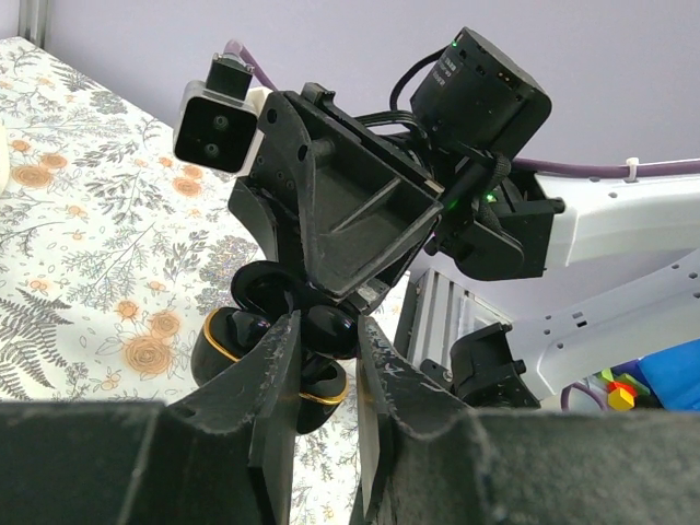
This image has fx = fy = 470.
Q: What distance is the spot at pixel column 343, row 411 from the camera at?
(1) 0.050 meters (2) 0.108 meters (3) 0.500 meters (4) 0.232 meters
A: 3
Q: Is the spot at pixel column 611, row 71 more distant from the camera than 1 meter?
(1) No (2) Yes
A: 1
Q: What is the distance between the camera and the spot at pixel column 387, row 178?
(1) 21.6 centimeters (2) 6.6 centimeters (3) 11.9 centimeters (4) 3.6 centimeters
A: 1
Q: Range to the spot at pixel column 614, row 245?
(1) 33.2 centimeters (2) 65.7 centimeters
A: 1
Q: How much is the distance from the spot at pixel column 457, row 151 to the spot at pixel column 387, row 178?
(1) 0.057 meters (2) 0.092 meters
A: 2
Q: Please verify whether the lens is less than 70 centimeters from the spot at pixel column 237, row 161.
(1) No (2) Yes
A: 2
